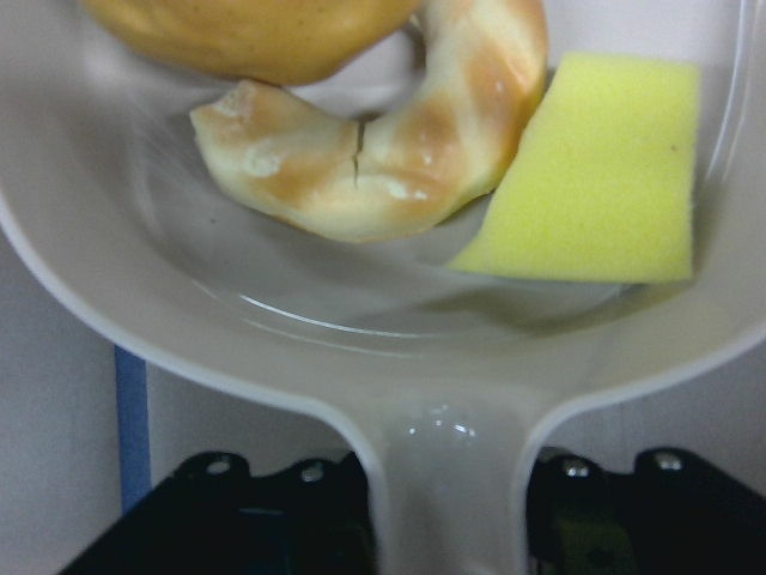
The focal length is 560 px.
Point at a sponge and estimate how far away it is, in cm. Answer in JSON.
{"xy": [591, 203], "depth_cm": 14.1}
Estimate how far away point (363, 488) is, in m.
0.108
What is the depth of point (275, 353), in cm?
14.9
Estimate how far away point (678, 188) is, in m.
0.140
